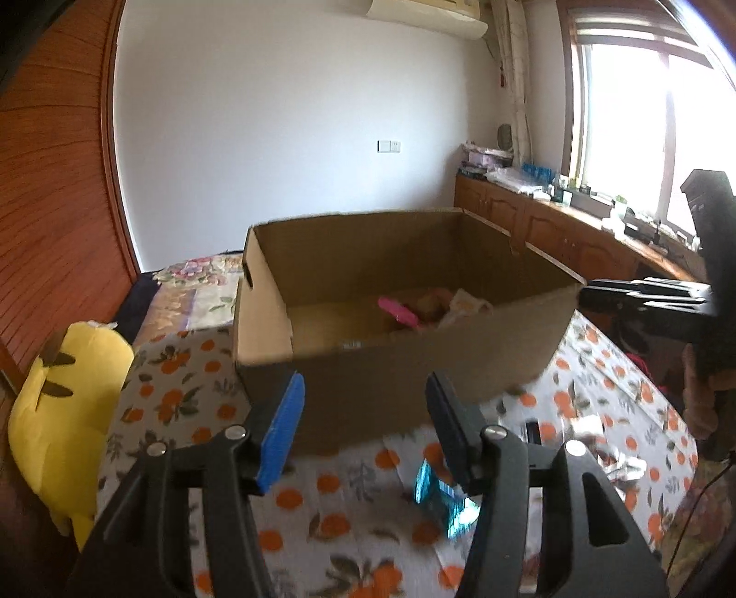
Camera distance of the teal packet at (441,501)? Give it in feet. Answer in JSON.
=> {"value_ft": 0.5}
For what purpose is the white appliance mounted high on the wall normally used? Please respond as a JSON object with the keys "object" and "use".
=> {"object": "air conditioner", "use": "cooling or heating the air in a room"}
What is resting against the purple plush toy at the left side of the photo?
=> The plush toy is yellow, not purple.
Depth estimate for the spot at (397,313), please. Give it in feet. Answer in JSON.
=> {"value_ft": 1.1}
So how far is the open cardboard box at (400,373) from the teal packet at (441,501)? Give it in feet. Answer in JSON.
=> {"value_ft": 0.3}
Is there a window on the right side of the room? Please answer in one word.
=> Yes
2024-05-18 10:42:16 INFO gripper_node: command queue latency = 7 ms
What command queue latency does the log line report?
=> 7 ms
